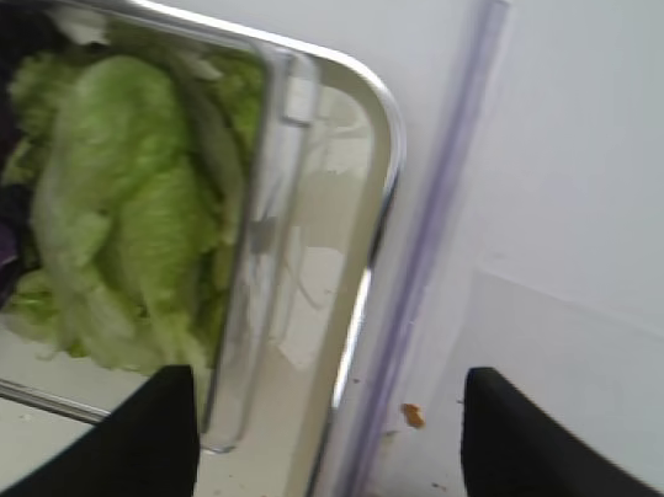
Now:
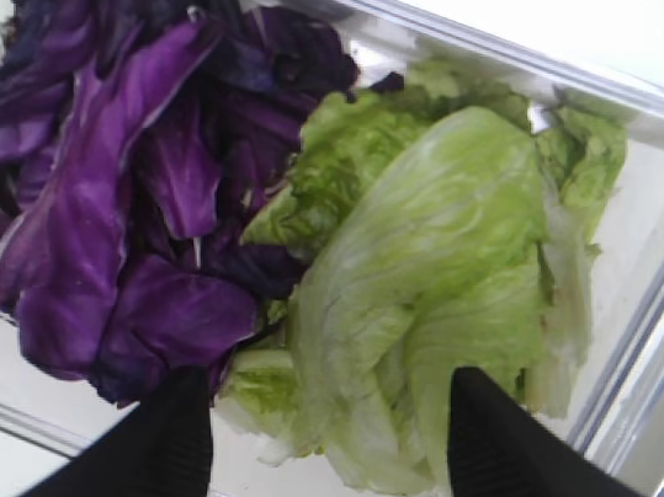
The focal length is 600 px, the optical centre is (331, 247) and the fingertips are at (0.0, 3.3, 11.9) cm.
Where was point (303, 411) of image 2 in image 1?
[60, 313]
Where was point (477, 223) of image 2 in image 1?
[125, 138]
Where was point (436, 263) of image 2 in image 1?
[104, 173]
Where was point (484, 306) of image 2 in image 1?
[152, 203]
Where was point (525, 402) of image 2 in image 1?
[213, 281]
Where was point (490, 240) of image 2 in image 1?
[143, 152]
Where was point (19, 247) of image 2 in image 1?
out of view
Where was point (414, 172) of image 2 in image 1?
[76, 107]
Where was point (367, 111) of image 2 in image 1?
[52, 68]
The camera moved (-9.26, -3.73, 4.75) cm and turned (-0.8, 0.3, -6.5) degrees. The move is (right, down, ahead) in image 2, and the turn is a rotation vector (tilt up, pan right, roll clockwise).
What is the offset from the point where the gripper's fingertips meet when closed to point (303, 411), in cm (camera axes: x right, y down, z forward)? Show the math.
Match in image 1: (60, 313)
Lens distortion: small
With the camera's turn undone = (60, 313) rotated by (0.8, -0.3, 6.5) degrees = (51, 273)
Shift in x = 51 - 303 = -252 px
Pixels from centre = 51 - 331 = -280 px
Depth = (focal length * move right - pixels from centre * move ahead) / shift = (600 * (-9.26) - (-280) * 4.75) / (-252) = (-5556 - (-1330)) / (-252) = -4226 / (-252) = 16.8 cm
Right of the camera = (x - centre x) * depth / focal length = (303 - 331) * 16.8 / 600 = -0.8 cm
Down from the camera = (y - centre y) * depth / focal length = (411 - 247) * 16.8 / 600 = 4.6 cm
Offset = (right, down, depth) - fingertips = (-0.8, 4.6, 16.8) - (0.0, 3.3, 11.9) = (-0.8, 1.3, 4.9) cm
If I closed now, would that point be between the fingertips? no
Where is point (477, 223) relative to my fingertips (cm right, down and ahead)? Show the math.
Match in image 1: (125, 138)
Lens distortion: small
With the camera's turn undone = (125, 138) rotated by (0.8, -0.3, 6.5) degrees = (135, 106)
Shift in x = 135 - 477 = -342 px
Pixels from centre = 135 - 331 = -196 px
Depth = (focal length * move right - pixels from centre * move ahead) / shift = (600 * (-9.26) - (-196) * 4.75) / (-342) = (-5556 - (-931)) / (-342) = -4625 / (-342) = 13.5 cm
Right of the camera = (x - centre x) * depth / focal length = (477 - 331) * 13.5 / 600 = 3.3 cm
Down from the camera = (y - centre y) * depth / focal length = (223 - 247) * 13.5 / 600 = -0.5 cm
Offset = (right, down, depth) - fingertips = (3.3, -0.5, 13.5) - (0.0, 3.3, 11.9) = (3.3, -3.8, 1.6) cm
If I closed now, would that point be between the fingertips? no
